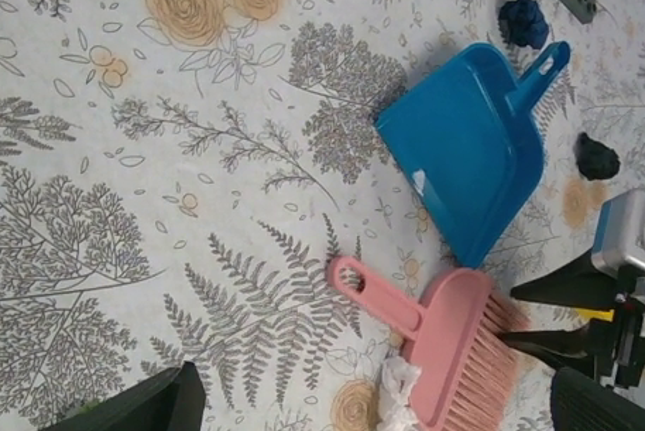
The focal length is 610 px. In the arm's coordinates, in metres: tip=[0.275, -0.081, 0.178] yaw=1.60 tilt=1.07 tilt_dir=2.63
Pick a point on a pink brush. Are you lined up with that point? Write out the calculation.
Pink brush: at (455, 349)
Where the gripper would land, going straight down: (119, 331)
Gap right in the image ≈ 0.229 m
Gap up in the image ≈ -0.025 m
Image right, in the arm's axes = (cos(yaw), sin(yaw)) = (cos(1.60), sin(1.60)) = (-0.029, 1.000)
Image up, in the arm's axes = (-sin(yaw), cos(yaw)) = (-1.000, -0.029)
Move = gap right × image right + gap up × image up = 0.229 × (-0.029, 1.000) + (-0.025) × (-1.000, -0.029) = (0.018, 0.230) m
New position = tip + move = (0.275, -0.081) + (0.018, 0.230) = (0.293, 0.149) m
Distance to move = √(0.018² + 0.230²) = 0.231 m
Lined up (within 0.02 m)? 0.231 ≥ 0.02, so no
